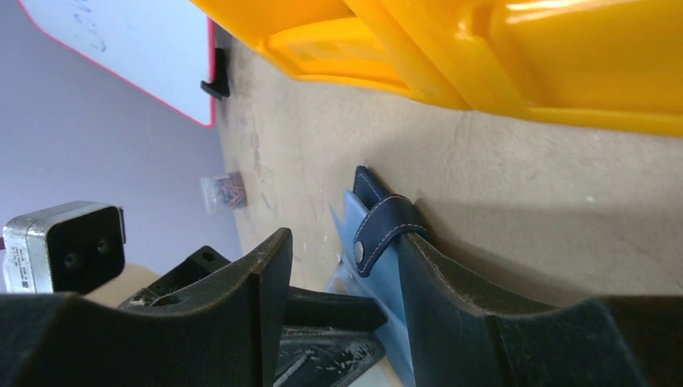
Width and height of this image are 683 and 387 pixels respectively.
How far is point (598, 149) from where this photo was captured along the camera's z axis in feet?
0.278

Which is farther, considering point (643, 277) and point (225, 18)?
point (225, 18)

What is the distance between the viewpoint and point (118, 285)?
0.189 metres

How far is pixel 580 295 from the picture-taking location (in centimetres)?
9.6

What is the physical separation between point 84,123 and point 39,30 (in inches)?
6.11

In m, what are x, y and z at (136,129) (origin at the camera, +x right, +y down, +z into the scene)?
(-0.386, -0.128, 0.632)

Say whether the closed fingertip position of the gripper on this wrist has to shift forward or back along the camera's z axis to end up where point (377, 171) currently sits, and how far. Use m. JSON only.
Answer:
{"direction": "forward", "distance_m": 0.028}

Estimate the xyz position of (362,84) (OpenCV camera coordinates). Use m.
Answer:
(0.005, -0.037, 0.114)

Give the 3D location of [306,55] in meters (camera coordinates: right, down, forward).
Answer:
(-0.016, -0.055, 0.133)

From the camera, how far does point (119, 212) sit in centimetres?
19.4

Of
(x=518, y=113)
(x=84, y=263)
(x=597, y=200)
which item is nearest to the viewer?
(x=518, y=113)

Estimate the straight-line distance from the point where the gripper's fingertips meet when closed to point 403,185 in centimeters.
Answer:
3.6

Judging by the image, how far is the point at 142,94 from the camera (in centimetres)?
63.4

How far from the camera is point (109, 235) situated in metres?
0.187

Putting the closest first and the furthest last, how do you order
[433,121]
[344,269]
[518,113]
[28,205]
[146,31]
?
[518,113] < [433,121] < [344,269] < [146,31] < [28,205]

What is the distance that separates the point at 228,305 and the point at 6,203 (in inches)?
28.27

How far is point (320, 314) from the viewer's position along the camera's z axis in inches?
7.31

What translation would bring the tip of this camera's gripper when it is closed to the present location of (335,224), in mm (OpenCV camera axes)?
(-7, 2, 92)

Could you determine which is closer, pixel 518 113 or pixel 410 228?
pixel 518 113

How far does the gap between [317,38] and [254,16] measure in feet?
0.181

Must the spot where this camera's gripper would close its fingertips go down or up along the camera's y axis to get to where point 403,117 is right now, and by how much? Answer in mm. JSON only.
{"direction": "up", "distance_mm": 50}

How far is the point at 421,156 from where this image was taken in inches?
5.71

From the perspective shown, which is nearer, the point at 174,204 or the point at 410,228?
the point at 410,228

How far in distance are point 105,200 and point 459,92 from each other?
0.711 metres

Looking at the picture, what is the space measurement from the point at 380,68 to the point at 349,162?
0.347 feet

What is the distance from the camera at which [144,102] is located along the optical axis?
2.084ft

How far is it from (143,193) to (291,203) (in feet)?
1.507
